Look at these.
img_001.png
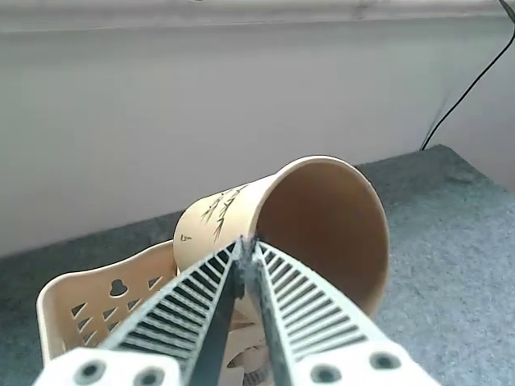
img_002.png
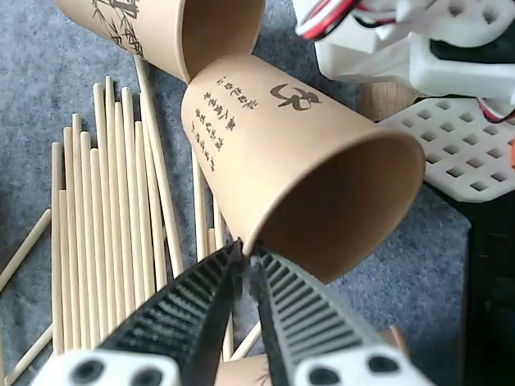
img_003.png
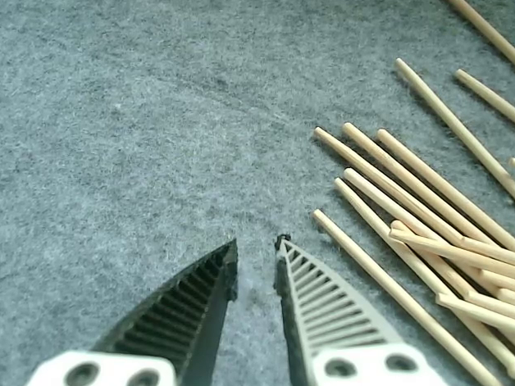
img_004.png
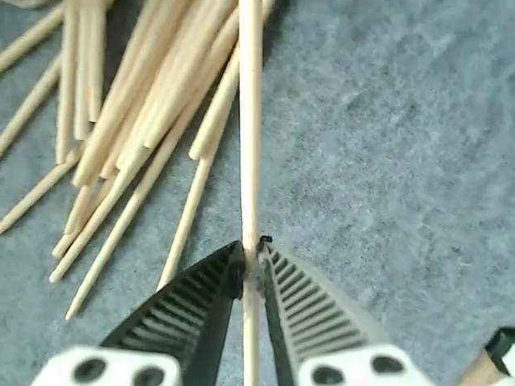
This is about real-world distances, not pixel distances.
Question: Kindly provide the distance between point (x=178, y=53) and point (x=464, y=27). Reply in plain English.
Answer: 11.3 centimeters

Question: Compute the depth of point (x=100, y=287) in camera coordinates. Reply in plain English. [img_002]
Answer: Approximately 20.8 centimeters.

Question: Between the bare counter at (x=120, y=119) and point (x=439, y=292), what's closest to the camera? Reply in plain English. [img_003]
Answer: Point (x=439, y=292).

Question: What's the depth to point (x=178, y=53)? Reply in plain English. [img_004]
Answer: 16.0 centimeters or so.

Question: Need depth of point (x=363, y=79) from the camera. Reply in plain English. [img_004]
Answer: The depth is 14.9 centimeters.

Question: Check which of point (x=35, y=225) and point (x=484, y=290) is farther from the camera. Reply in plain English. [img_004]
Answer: My answer is point (x=35, y=225).

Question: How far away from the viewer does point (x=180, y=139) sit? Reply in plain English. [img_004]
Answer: 17.7 centimeters from the camera.

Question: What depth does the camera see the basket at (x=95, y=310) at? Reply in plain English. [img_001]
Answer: Estimated at 23.4 centimeters.

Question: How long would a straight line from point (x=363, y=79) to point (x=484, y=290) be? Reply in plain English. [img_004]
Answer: Estimated: 10.6 centimeters.

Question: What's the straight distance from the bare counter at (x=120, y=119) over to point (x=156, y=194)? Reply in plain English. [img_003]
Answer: Straight line: 5.3 centimeters.

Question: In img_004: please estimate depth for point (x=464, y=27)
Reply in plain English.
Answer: I'd say 13.6 centimeters.

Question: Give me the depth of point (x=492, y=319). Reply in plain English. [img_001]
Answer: Around 39.7 centimeters.

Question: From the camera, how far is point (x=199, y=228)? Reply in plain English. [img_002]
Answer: About 19.6 centimeters from the camera.

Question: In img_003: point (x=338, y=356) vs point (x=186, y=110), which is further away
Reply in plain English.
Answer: Point (x=186, y=110), I'd say.

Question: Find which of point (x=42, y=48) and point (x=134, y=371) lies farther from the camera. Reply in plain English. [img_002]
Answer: Point (x=42, y=48) is further.

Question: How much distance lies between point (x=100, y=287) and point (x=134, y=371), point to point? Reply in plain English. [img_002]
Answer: It comes to 15.0 centimeters.

